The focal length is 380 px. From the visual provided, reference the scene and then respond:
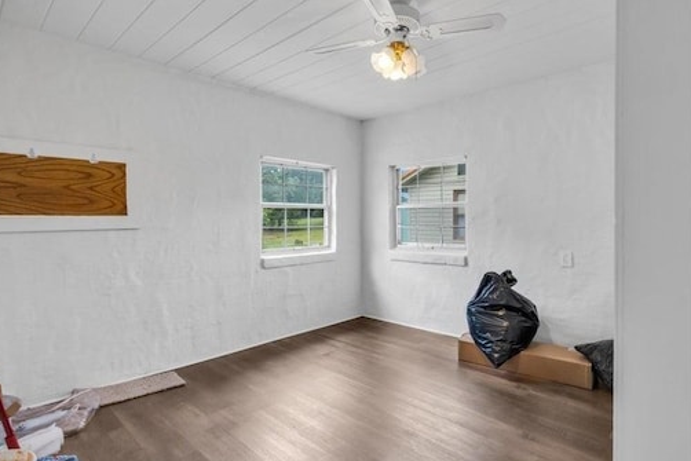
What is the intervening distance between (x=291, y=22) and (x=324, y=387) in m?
2.48

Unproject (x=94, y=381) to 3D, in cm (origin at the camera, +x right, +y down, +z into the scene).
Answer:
(-177, 107, 281)

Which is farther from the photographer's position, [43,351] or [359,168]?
[359,168]

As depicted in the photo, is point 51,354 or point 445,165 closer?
point 51,354

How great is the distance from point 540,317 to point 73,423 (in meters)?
3.45

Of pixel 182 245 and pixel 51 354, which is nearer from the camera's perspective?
pixel 51 354

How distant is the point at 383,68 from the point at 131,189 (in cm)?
214

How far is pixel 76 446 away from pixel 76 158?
178 centimetres

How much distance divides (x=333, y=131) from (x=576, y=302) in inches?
118

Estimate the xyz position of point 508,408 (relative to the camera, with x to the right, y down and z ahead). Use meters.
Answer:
(1.06, 1.14, 2.41)

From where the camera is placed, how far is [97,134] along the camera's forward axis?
2.76 meters

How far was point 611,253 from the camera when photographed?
2.87 meters

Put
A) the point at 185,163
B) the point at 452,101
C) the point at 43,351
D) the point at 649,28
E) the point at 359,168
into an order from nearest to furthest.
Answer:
1. the point at 649,28
2. the point at 43,351
3. the point at 185,163
4. the point at 452,101
5. the point at 359,168

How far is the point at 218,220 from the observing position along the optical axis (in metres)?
3.45

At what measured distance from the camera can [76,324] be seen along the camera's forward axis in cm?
273

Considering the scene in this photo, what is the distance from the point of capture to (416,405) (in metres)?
2.50

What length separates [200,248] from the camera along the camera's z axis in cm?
334

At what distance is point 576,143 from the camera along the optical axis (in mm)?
3007

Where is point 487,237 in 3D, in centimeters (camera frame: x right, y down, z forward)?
(140, 6, 359)

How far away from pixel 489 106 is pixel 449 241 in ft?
4.72

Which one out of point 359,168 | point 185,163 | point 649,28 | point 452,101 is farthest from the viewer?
point 359,168

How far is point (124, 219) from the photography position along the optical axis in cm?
290

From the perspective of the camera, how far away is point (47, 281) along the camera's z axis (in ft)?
8.56
